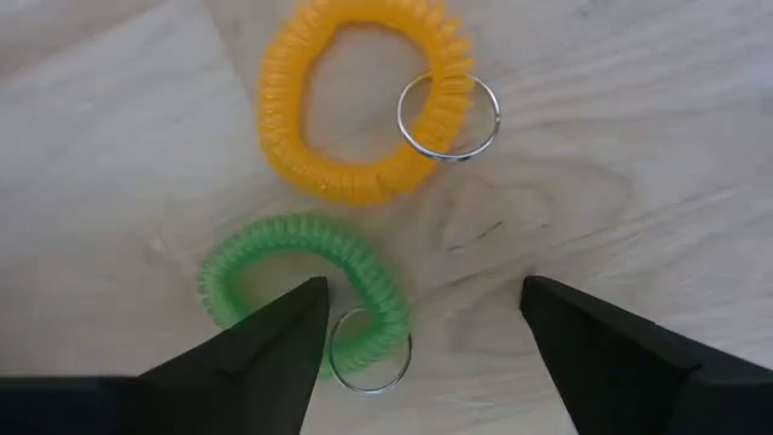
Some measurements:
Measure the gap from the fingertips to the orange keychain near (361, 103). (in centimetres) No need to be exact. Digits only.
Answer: 5
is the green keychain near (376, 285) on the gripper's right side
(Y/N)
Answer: N
